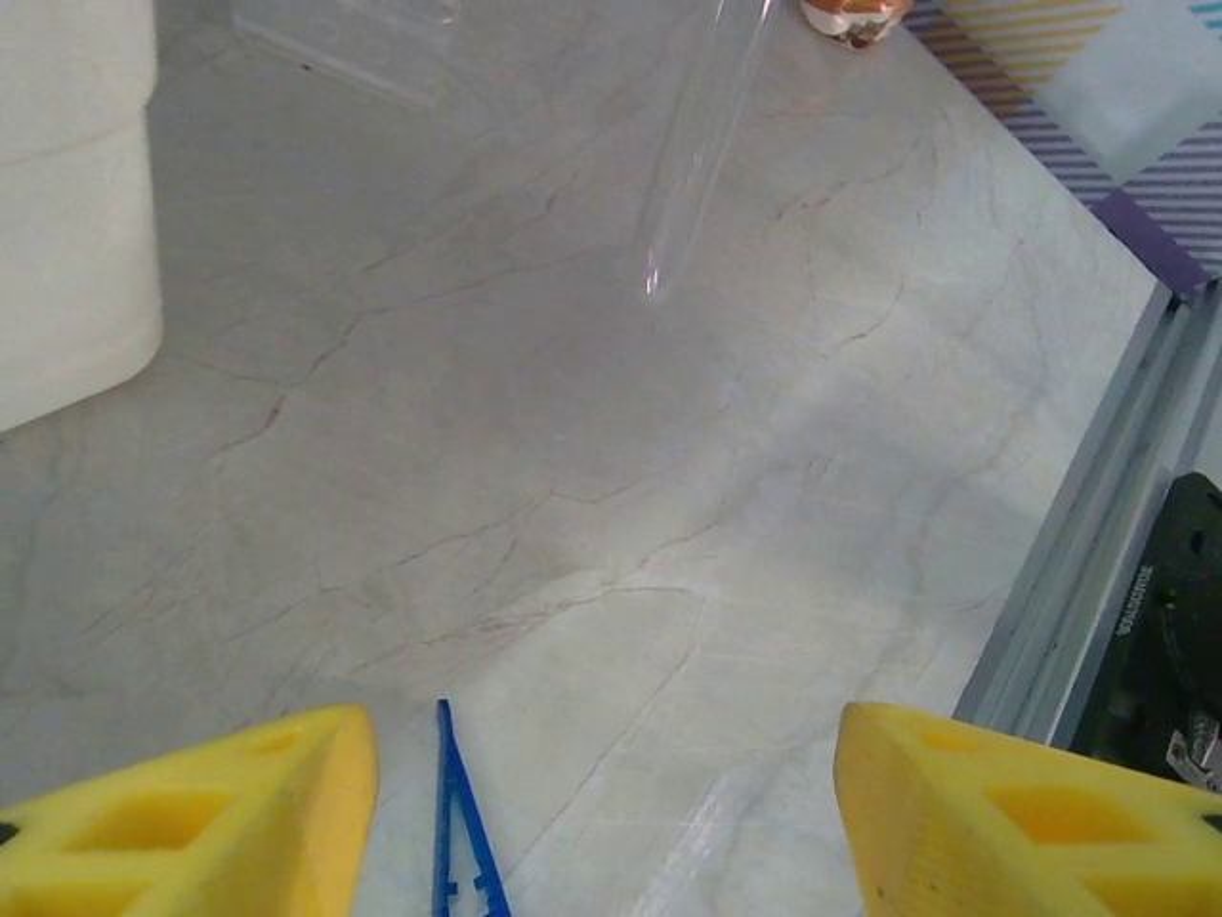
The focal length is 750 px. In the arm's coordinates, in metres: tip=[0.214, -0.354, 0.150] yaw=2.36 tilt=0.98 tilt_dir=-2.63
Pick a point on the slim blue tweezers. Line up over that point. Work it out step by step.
Slim blue tweezers: pixel (449, 774)
Going straight down, the gripper lands at: (425, 798)
Offset right in the picture ≈ 0.006 m
Offset up in the picture ≈ 0.006 m
Picture right, in the arm's axes = (cos(yaw), sin(yaw)) = (cos(2.36), sin(2.36)) = (-0.710, 0.704)
Picture up, in the arm's axes = (-sin(yaw), cos(yaw)) = (-0.704, -0.710)
Move = offset right × picture right + offset up × picture up = 0.006 × (-0.710, 0.704) + 0.006 × (-0.704, -0.710) = (-0.008, 0.000) m
Goal = tip + move = (0.214, -0.354) + (-0.008, 0.000) = (0.206, -0.354) m
Distance to move = √((-0.008)² + 0.000²) = 0.008 m
Lined up before moving (within 0.02 m)? 0.008 < 0.02, so yes
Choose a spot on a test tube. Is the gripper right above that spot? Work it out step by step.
Test tube: pixel (692, 153)
Going straight down, the gripper lands at: (425, 798)
Offset right in the picture ≈ 0.093 m
Offset up in the picture ≈ 0.267 m
Picture right, in the arm's axes = (cos(yaw), sin(yaw)) = (cos(2.36), sin(2.36)) = (-0.710, 0.704)
Picture up, in the arm's axes = (-sin(yaw), cos(yaw)) = (-0.704, -0.710)
Move = offset right × picture right + offset up × picture up = 0.093 × (-0.710, 0.704) + 0.267 × (-0.704, -0.710) = (-0.254, -0.124) m
Goal = tip + move = (0.214, -0.354) + (-0.254, -0.124) = (-0.040, -0.478) m
Distance to move = √((-0.254)² + (-0.124)²) = 0.283 m
Lined up (within 0.02 m)? 0.283 ≥ 0.02, so no
